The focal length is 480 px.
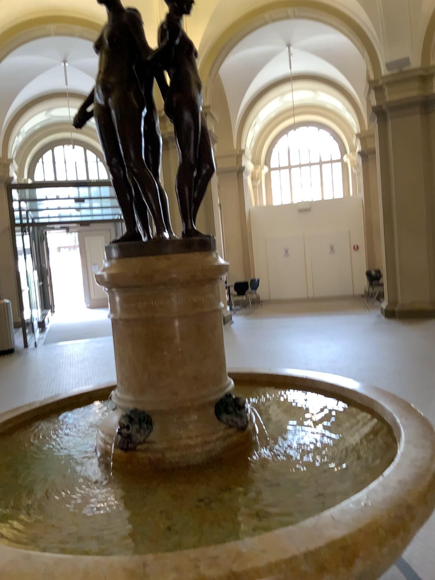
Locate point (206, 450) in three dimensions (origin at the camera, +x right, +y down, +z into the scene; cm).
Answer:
(-4, 57, 170)

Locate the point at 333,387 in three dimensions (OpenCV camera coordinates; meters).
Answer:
(0.57, 0.50, 2.41)

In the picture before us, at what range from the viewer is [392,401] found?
200 centimetres

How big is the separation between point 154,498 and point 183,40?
1.65m

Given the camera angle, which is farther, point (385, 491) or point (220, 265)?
point (220, 265)

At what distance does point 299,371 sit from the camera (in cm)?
264

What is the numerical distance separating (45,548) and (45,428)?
1120mm

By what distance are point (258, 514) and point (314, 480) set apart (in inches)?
10.4

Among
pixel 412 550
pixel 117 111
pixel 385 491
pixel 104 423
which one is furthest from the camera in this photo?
pixel 412 550

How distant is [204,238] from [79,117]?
2.41 ft

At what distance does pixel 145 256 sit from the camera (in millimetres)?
1688

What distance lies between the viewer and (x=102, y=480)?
169 centimetres

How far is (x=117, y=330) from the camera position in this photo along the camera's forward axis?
1790 mm

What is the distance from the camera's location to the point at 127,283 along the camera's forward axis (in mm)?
1715

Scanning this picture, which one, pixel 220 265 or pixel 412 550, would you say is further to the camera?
pixel 412 550

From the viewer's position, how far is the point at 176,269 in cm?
171

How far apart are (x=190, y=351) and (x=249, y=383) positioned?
94cm

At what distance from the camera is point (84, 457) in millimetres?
1830

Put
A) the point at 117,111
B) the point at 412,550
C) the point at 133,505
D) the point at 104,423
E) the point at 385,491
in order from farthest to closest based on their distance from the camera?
the point at 412,550, the point at 104,423, the point at 117,111, the point at 133,505, the point at 385,491

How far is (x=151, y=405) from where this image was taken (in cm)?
176

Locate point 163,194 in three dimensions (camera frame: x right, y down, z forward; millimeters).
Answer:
(-208, -352, 1815)

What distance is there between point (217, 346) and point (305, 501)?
63 cm

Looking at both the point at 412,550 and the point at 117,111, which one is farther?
the point at 412,550
